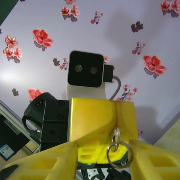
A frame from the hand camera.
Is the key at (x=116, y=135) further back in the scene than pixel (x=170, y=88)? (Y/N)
N
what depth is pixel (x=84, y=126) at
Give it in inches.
3.5
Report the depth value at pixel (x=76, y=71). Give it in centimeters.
17.3
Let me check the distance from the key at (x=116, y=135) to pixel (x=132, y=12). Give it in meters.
0.716
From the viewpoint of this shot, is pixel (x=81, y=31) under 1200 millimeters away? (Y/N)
Y
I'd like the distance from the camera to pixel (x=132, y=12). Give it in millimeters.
660
